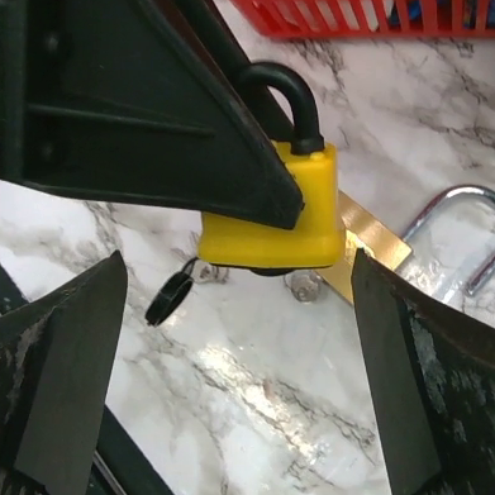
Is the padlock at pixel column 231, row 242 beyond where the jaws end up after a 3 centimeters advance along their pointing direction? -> no
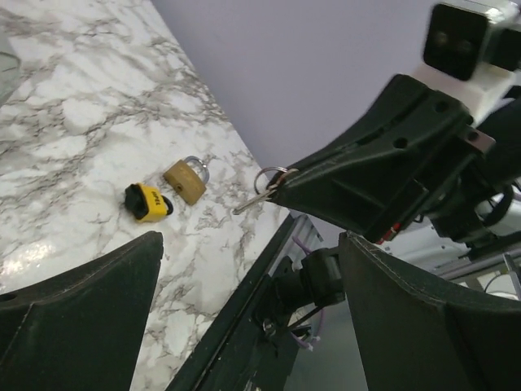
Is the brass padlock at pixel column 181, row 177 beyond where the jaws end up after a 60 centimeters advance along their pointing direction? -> no
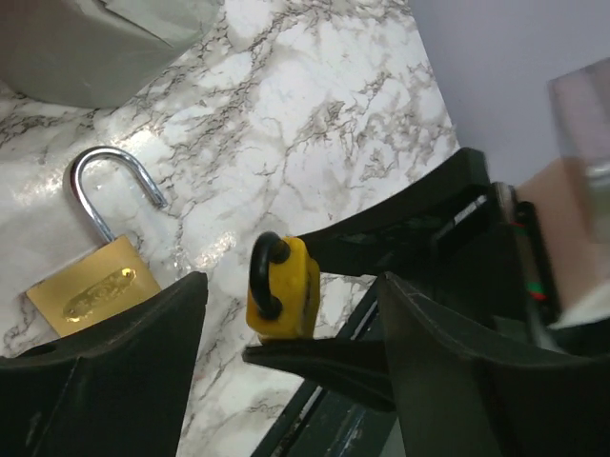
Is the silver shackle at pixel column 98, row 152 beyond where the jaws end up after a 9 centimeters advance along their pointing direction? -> yes
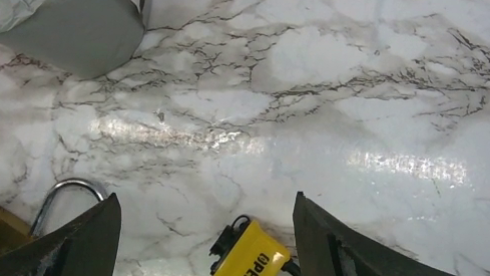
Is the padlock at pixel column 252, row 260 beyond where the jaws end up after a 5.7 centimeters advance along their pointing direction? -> no
